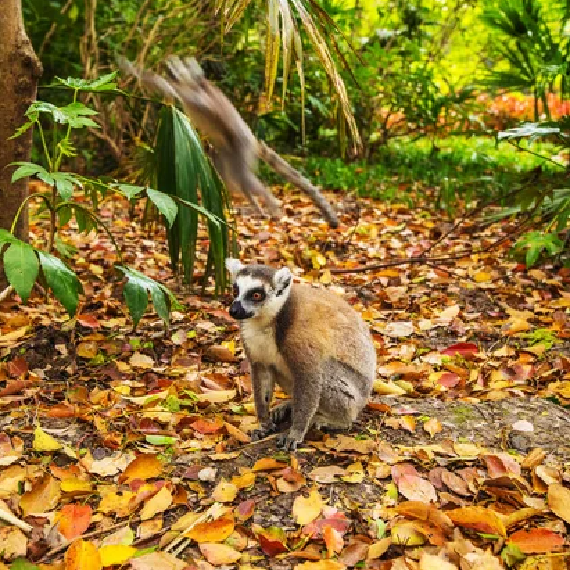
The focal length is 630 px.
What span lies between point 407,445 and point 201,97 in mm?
2566

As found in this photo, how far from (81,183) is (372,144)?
6695 millimetres

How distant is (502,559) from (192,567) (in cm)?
102

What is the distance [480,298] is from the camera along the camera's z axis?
4.66 meters

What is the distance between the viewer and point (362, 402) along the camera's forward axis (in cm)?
301

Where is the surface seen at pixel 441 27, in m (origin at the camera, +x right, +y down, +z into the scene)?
(2.28, -3.77, 9.54)

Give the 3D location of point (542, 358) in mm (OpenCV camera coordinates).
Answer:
(1489, 431, 3737)

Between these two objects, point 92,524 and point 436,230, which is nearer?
point 92,524

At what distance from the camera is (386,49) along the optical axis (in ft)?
29.6

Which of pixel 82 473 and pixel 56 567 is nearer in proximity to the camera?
pixel 56 567

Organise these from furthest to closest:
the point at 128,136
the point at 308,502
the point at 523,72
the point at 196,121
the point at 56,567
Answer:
the point at 128,136
the point at 523,72
the point at 196,121
the point at 308,502
the point at 56,567

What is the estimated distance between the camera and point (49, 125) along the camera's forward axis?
24.7 feet

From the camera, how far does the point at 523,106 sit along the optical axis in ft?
42.1

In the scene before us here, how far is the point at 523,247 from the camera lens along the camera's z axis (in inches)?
199

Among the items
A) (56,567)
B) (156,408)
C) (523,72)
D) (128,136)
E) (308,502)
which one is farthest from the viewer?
(128,136)

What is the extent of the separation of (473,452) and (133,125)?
5784mm

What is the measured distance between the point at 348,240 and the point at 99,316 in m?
2.64

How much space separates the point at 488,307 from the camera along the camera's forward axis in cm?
454

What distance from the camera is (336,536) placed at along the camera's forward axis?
7.07 ft

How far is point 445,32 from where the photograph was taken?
380 inches

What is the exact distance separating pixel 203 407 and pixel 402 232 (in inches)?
143

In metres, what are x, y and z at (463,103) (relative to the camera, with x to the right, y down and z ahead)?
(2.43, -2.47, 8.88)

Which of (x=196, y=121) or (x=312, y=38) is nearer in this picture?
(x=312, y=38)
